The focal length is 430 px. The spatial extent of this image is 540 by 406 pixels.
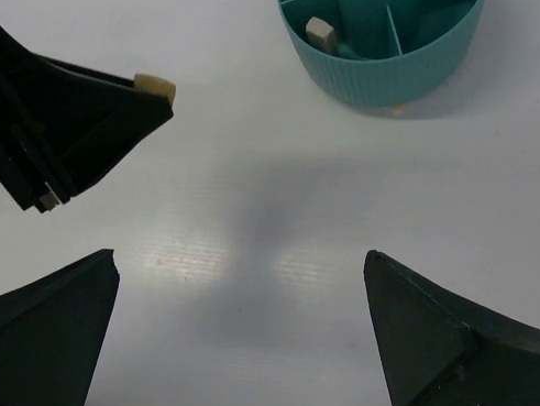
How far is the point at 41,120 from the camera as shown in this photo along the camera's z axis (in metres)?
0.197

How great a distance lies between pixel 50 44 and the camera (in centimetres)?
52.0

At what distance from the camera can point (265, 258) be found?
379 millimetres

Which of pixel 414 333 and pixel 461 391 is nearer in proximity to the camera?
pixel 461 391

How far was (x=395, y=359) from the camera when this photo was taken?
0.384 ft

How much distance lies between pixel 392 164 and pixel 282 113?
11.2cm

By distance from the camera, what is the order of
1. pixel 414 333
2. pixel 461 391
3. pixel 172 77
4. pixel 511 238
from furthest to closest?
pixel 172 77
pixel 511 238
pixel 414 333
pixel 461 391

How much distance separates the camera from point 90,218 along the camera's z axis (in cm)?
44.1

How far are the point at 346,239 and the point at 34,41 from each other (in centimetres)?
46.0

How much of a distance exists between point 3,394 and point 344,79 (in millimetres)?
295

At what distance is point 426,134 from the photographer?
365mm

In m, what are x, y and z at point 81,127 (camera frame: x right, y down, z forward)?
(-0.095, -0.038, 0.213)

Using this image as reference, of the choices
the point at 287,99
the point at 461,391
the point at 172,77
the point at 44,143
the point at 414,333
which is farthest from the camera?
the point at 172,77

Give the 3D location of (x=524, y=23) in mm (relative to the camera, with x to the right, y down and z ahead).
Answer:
(212, -150, 364)

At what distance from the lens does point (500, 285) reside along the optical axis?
0.323 m

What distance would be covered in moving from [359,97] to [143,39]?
0.269 m

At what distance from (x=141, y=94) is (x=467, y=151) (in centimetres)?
26.0

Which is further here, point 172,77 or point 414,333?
point 172,77

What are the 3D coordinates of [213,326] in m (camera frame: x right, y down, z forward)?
(-0.049, 0.108, 0.377)

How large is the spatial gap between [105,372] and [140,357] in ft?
0.131

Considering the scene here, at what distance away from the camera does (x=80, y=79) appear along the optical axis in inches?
8.02

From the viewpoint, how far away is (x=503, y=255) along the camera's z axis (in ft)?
1.074

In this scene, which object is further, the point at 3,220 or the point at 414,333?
the point at 3,220
